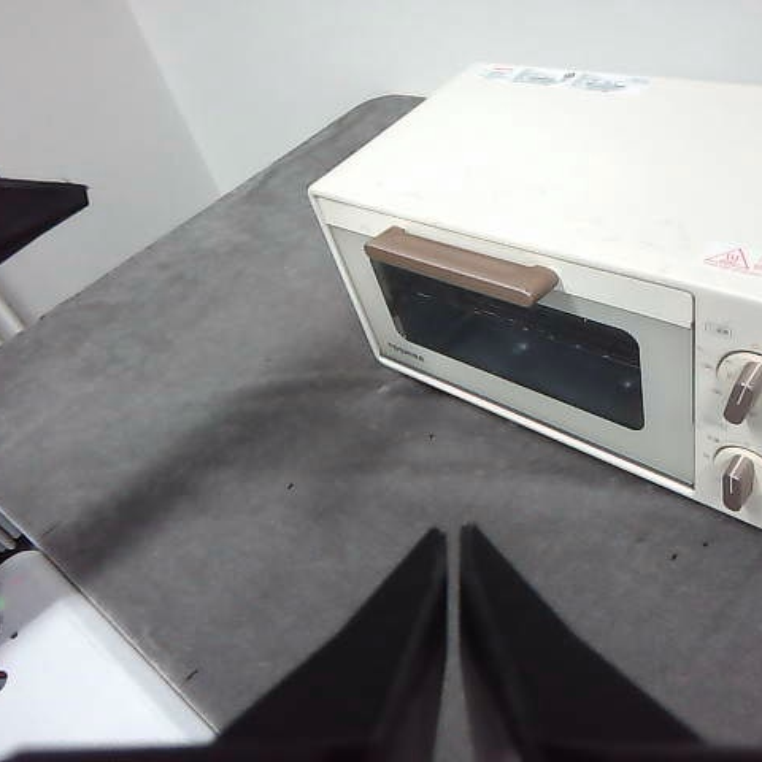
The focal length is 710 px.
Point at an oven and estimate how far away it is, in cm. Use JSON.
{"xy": [643, 177], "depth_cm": 42.8}
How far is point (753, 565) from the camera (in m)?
0.457
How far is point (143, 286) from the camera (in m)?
0.865
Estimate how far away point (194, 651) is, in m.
0.499
